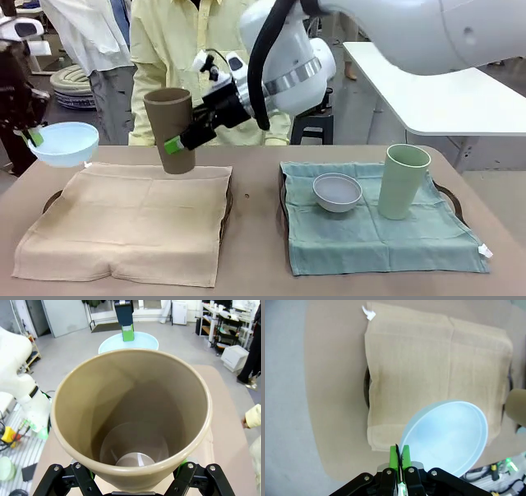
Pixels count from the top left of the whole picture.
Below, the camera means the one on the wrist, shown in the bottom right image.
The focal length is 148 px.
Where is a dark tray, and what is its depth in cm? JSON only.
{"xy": [366, 387], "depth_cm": 30.6}
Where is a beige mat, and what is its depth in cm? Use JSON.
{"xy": [436, 369], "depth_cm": 33.7}
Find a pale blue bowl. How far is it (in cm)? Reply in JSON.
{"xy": [448, 436], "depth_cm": 16.1}
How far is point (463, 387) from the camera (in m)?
0.35
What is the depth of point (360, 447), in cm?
38.3
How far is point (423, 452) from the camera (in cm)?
16.6
